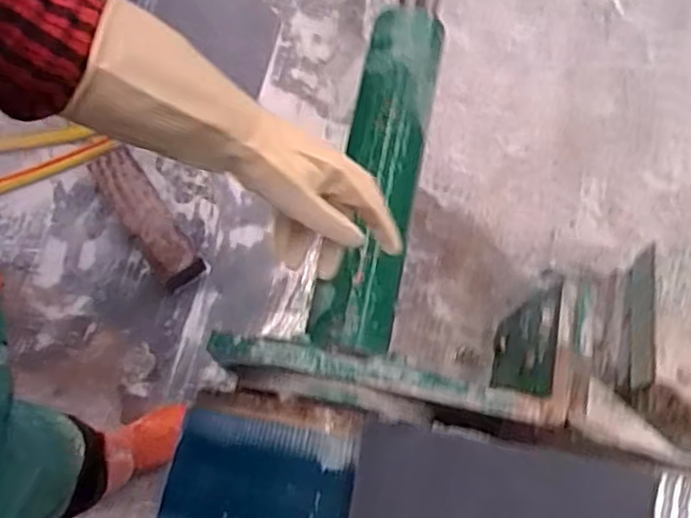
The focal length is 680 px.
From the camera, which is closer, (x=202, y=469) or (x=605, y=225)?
(x=202, y=469)

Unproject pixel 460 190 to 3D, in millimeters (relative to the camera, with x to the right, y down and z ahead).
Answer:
(241, -142, 1423)

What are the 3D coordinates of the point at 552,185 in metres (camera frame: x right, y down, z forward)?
(0.437, -0.155, 1.437)

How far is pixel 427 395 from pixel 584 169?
101.4 centimetres

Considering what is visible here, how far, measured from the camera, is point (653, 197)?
1.44 m

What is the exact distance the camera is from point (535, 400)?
0.59 metres

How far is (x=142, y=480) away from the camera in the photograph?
1.24m

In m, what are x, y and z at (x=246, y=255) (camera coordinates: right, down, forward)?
(-0.198, -0.006, 1.355)

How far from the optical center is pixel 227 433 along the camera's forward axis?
0.56 meters

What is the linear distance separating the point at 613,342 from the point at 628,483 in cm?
61.6

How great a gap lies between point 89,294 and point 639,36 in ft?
4.33

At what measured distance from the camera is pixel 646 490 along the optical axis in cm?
49.4

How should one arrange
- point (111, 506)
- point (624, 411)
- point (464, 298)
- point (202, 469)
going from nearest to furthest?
point (202, 469) → point (624, 411) → point (111, 506) → point (464, 298)

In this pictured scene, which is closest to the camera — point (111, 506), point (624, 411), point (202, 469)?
point (202, 469)

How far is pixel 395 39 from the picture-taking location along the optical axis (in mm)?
764

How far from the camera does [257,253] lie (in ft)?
4.46

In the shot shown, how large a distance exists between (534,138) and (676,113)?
32.8 cm

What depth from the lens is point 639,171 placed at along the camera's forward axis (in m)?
1.45

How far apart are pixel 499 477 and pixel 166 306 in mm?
919

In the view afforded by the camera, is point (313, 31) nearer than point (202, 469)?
No

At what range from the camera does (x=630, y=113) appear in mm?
1491

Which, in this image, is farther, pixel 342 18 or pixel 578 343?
pixel 342 18

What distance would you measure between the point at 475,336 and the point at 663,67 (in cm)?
76.8
